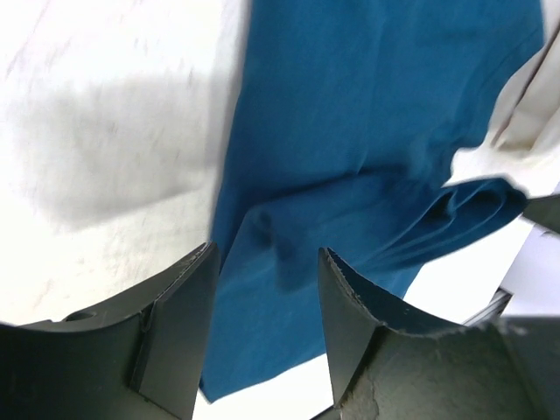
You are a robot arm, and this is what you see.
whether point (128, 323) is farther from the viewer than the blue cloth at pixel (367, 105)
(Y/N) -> N.
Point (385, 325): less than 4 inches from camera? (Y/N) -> Y.
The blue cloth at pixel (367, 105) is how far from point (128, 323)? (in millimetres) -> ~170 millimetres.
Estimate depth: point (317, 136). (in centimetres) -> ~18.1 centimetres.
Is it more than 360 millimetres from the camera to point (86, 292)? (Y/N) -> N.
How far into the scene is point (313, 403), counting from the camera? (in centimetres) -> ~40.4 centimetres.
